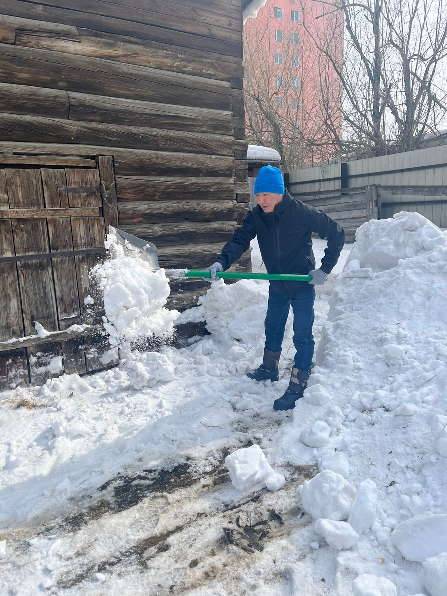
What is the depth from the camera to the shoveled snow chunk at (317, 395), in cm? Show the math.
Edge pixels: (303, 396), (330, 396)
Actual span parallel to the image plane: about 20.1 cm
Span in the image = 330 - 303 = 27 px
Focal length: about 410 px
Depth = focal length * actual span / span in the image = 410 * 20.1 / 27 = 305.2 cm
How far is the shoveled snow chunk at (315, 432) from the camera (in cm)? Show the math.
Edge pixels: (300, 434), (329, 434)
Actual span parallel to the image plane: about 19.3 cm
Span in the image = 329 - 300 = 29 px
Depth = focal length * actual span / span in the image = 410 * 19.3 / 29 = 272.9 cm
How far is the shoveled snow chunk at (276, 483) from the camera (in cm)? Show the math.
Edge pixels: (265, 482), (284, 482)
Actual span parallel to the image plane: about 11.2 cm
Span in the image = 284 - 265 = 19 px
Depth = focal length * actual span / span in the image = 410 * 11.2 / 19 = 241.7 cm
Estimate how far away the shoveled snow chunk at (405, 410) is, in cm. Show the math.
Edge pixels: (394, 410), (416, 410)
Actual span parallel to the image plane: about 13.7 cm
Span in the image = 416 - 394 = 22 px
Depth = focal length * actual span / span in the image = 410 * 13.7 / 22 = 255.3 cm
